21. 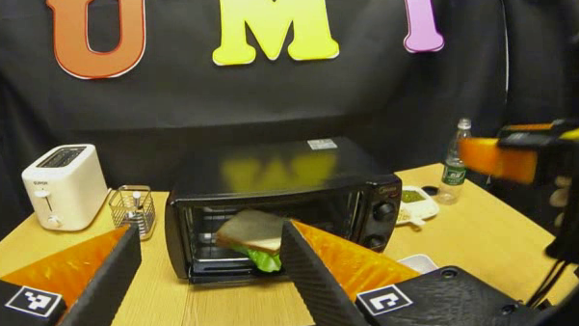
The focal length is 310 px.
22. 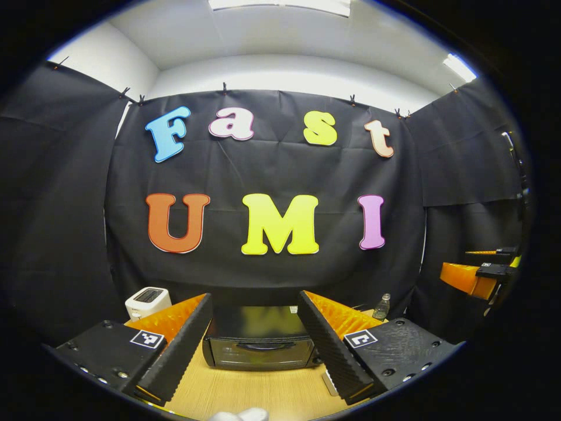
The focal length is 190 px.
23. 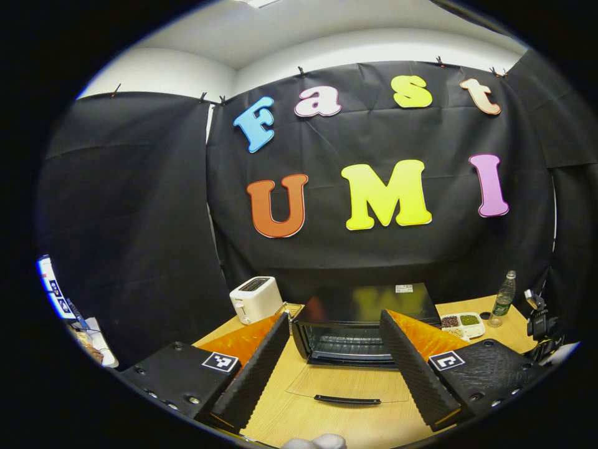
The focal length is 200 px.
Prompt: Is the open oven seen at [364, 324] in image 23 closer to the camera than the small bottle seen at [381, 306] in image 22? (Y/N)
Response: Y

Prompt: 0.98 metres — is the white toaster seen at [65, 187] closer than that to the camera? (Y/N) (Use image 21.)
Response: Y

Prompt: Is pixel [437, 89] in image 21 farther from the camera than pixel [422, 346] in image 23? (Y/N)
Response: Y

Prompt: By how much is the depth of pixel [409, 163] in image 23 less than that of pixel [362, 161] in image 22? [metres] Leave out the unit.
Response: 0.212

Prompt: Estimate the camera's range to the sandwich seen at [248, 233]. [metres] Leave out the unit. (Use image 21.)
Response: 0.463

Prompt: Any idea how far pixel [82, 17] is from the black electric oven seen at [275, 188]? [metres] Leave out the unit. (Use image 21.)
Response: 0.672

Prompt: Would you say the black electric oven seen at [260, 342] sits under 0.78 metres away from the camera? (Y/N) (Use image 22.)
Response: Y

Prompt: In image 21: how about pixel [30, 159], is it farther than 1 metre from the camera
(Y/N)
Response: N

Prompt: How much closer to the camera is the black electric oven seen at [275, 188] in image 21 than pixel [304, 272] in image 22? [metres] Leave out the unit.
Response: 0.339

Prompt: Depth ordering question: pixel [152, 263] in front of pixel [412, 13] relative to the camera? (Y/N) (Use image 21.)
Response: Y

